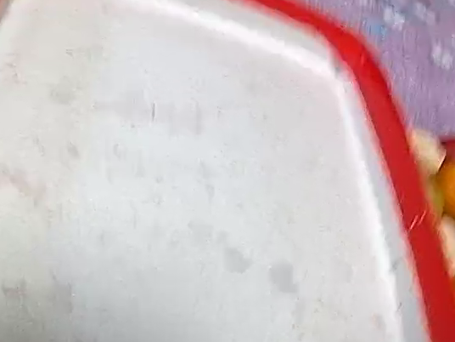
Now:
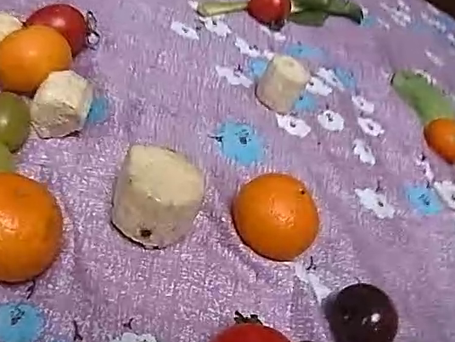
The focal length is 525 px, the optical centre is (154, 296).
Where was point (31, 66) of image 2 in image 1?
out of view
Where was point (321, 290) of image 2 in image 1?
out of view
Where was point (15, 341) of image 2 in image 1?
out of view
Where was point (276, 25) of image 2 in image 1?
out of view
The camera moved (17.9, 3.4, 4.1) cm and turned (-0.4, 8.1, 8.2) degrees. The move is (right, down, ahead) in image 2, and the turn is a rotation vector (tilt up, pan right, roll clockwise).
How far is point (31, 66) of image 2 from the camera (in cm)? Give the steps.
In image 1: out of view, so can't triangulate
Estimated depth: about 21.4 cm
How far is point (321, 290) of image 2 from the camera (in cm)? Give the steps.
In image 1: out of view, so can't triangulate
Estimated depth: about 21.7 cm
